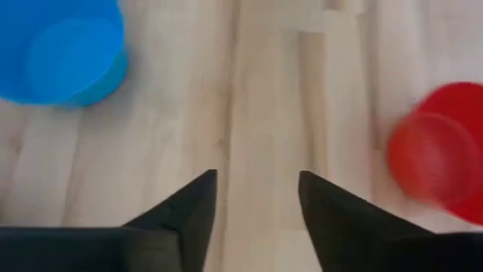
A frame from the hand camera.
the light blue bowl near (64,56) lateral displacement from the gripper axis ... 6.8 in to the left
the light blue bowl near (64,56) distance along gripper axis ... 5.4 in
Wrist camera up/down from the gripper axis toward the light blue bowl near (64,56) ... up
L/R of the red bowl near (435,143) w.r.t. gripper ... right
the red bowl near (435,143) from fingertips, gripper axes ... 7.0 in to the right, 1.3 in down and 4.8 in forward
